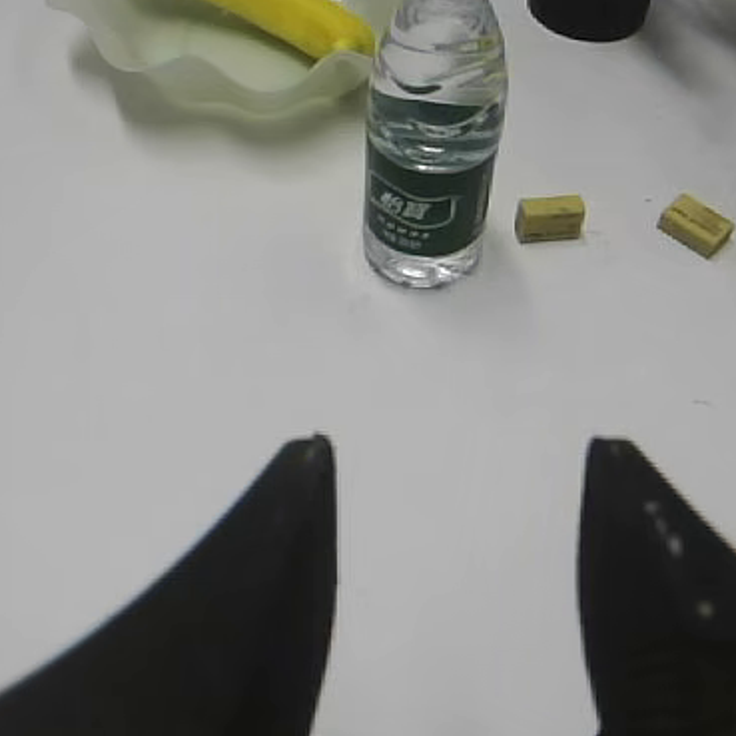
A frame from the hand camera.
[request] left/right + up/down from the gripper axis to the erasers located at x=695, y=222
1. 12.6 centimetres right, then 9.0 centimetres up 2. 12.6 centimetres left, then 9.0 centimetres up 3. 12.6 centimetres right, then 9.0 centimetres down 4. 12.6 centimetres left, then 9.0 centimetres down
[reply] 3. 12.6 centimetres right, then 9.0 centimetres down
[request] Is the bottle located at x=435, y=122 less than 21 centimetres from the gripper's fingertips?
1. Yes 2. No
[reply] 2. No
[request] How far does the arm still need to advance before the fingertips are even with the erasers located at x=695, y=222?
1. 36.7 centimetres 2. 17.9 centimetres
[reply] 1. 36.7 centimetres
